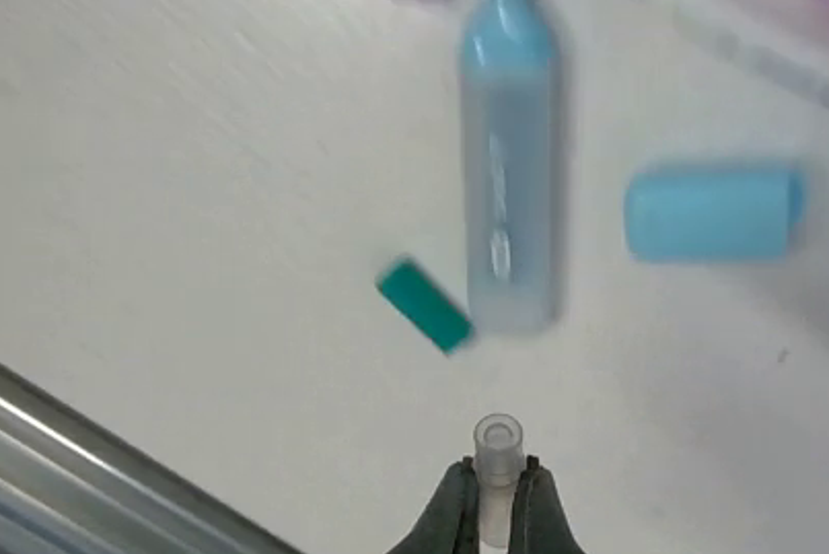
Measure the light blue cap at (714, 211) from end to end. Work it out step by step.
Actual size: about 4.1 cm
Edges: (626, 211), (801, 211)
Apparent size = 801 - 626 = 175 px
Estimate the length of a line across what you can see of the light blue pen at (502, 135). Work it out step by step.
Actual size: about 2.3 cm
Edges: (463, 135), (556, 135)
Apparent size = 556 - 463 = 93 px
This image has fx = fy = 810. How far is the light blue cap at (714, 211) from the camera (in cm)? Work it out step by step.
Depth = focal length * actual size / apparent size = 810 * 4.1 / 175 = 19.0 cm
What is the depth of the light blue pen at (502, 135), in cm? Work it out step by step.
Depth = focal length * actual size / apparent size = 810 * 2.3 / 93 = 20.0 cm
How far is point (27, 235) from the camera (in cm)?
25.6
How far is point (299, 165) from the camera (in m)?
0.223
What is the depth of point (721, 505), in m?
0.264
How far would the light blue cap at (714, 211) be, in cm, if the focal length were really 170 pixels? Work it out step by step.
Depth = focal length * actual size / apparent size = 170 * 4.1 / 175 = 4.0 cm
